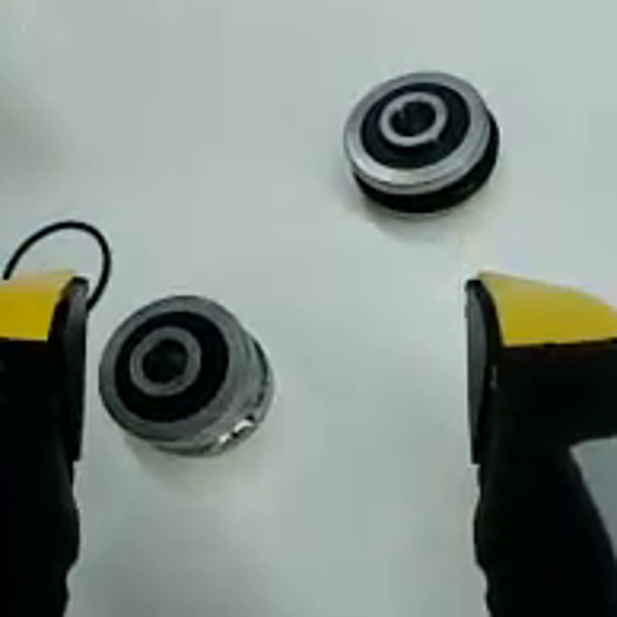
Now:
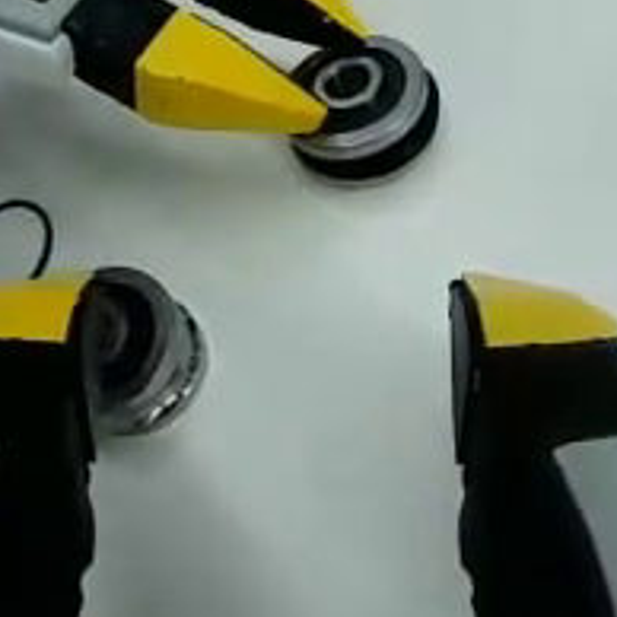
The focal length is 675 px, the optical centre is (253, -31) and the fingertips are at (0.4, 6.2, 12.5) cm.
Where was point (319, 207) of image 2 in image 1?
[378, 238]
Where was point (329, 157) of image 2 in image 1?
[392, 192]
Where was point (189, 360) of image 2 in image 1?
[258, 389]
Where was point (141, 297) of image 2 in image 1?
[214, 327]
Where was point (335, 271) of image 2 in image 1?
[394, 302]
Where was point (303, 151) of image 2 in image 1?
[367, 184]
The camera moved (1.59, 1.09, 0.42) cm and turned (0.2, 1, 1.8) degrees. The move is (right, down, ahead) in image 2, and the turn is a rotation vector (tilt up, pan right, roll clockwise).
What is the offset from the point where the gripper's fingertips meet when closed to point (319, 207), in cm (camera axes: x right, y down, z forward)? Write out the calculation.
In image 1: (378, 238)
Lens distortion: too large to triangulate
Depth by eye ≈ 17.2 cm
Right of the camera ≈ 1.8 cm
Down from the camera ≈ 6.3 cm
Offset = (right, down, depth) − fingertips = (1.8, 6.3, 17.2) − (0.4, 6.2, 12.5) = (1.4, 0.1, 4.7) cm
Would the fingertips close on that exact spot? no
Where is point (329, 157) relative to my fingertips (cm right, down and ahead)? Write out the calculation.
In image 1: (392, 192)
Lens distortion: too large to triangulate
Depth by eye ≈ 16.8 cm
Right of the camera ≈ 2.0 cm
Down from the camera ≈ 4.8 cm
Offset = (right, down, depth) − fingertips = (2.0, 4.8, 16.8) − (0.4, 6.2, 12.5) = (1.6, -1.4, 4.3) cm
Would the fingertips close on that exact spot? no
